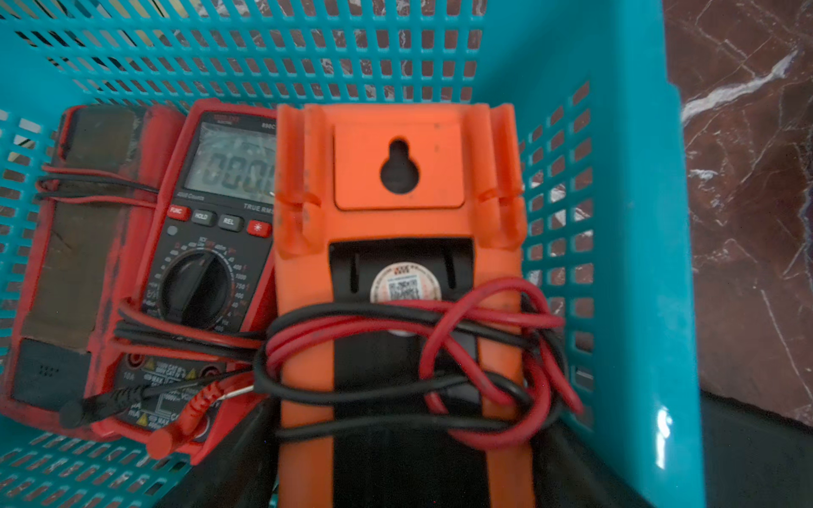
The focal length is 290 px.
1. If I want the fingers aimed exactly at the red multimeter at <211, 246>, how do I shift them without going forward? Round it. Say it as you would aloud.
left by ten centimetres and up by two centimetres
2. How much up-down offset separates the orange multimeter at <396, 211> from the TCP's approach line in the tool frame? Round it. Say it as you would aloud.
up by six centimetres
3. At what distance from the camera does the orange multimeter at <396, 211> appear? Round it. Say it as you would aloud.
eight centimetres
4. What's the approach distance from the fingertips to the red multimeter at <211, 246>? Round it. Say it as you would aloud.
seven centimetres
